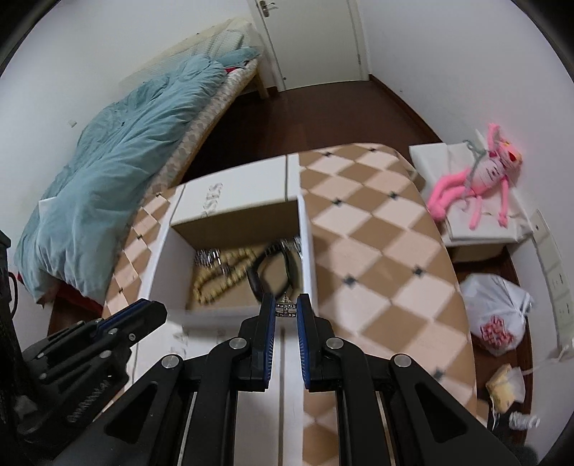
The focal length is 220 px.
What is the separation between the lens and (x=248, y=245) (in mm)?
294

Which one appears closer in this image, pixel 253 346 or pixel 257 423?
pixel 253 346

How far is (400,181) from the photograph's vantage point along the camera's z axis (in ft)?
0.967

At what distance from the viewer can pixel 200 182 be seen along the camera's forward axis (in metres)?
0.420

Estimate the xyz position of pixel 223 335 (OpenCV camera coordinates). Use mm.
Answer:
(-72, 106, 235)

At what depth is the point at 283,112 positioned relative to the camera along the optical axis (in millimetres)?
1525

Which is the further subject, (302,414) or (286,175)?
(286,175)

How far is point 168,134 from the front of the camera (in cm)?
53.0

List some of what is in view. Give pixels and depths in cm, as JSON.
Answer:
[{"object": "studded earring", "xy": [286, 309], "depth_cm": 12.8}]

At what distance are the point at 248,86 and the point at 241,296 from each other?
2.252 m

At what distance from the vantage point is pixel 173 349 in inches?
9.33

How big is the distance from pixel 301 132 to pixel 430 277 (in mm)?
1301

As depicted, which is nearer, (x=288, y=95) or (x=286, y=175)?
(x=286, y=175)

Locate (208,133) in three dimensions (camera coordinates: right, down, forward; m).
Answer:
(-0.327, -0.469, 0.817)

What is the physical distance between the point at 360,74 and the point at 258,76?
99.8cm

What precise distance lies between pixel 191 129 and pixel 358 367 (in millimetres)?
836

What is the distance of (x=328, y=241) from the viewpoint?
0.271 metres

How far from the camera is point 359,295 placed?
22.5 cm
